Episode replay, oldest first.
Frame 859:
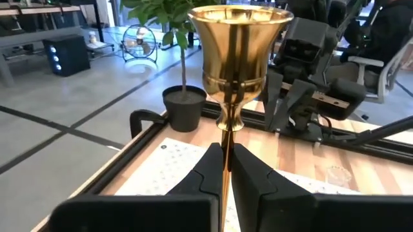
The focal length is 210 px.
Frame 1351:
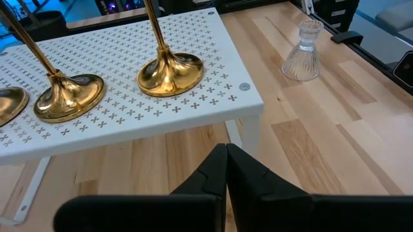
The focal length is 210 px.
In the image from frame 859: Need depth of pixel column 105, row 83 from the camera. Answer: Looking through the camera, pixel column 105, row 83 is about 298.6 centimeters away.
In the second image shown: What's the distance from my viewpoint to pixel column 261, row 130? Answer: In camera coordinates, pixel column 261, row 130 has a depth of 34.6 centimeters.
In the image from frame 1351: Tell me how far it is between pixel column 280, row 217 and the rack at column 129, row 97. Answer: Pixel column 280, row 217 and the rack at column 129, row 97 are 19.3 centimeters apart.
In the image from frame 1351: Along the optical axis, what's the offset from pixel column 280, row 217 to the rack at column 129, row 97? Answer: Seen from the camera, the rack at column 129, row 97 lies further off than pixel column 280, row 217 by about 16.3 centimeters.
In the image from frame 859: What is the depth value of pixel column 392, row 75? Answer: Pixel column 392, row 75 lies at roughly 174.8 centimeters from the camera.
